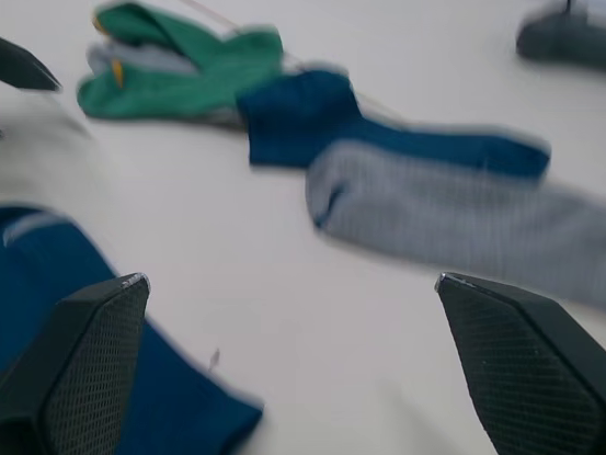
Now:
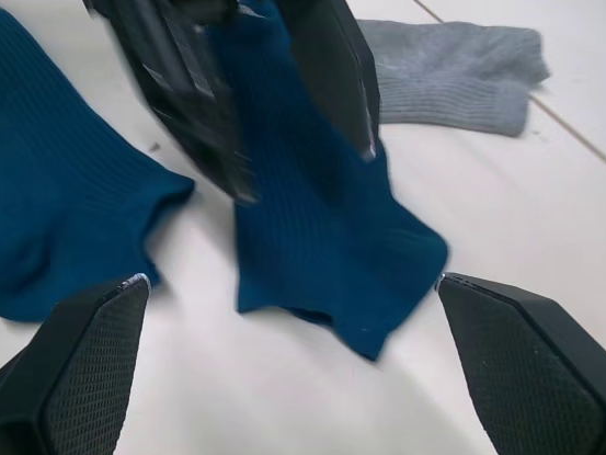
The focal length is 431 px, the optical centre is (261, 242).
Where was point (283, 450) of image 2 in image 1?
out of view
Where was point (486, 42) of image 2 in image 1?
[564, 201]
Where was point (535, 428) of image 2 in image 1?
on the gripper
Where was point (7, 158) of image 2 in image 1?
hidden
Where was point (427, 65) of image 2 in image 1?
[504, 232]
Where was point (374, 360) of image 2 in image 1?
out of view
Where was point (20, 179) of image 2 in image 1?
hidden
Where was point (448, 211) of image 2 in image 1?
hidden
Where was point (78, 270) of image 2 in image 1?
out of view
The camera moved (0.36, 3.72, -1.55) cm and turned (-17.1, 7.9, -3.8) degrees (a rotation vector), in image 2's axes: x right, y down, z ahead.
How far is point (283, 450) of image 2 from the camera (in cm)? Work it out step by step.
Match in image 1: out of view, so can't triangulate
Estimated depth ≈ 15.1 cm
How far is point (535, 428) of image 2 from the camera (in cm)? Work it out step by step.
Match in image 1: it moves with the camera, so can't triangulate
Estimated depth ≈ 6.8 cm
